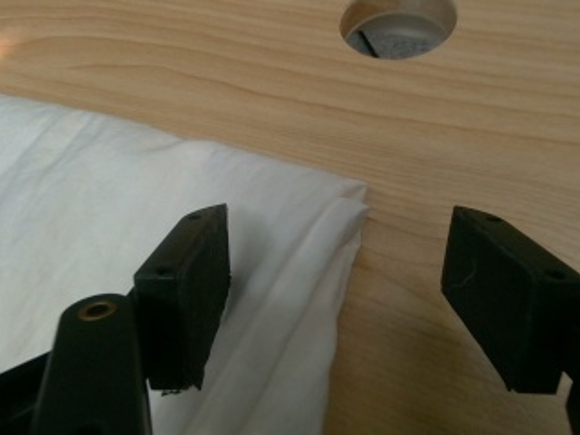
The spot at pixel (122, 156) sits 16.2 cm from the camera.
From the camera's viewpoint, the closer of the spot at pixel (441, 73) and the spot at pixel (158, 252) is the spot at pixel (158, 252).
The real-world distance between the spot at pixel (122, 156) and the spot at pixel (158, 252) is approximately 10.1 cm.
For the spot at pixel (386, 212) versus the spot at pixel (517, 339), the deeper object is the spot at pixel (386, 212).
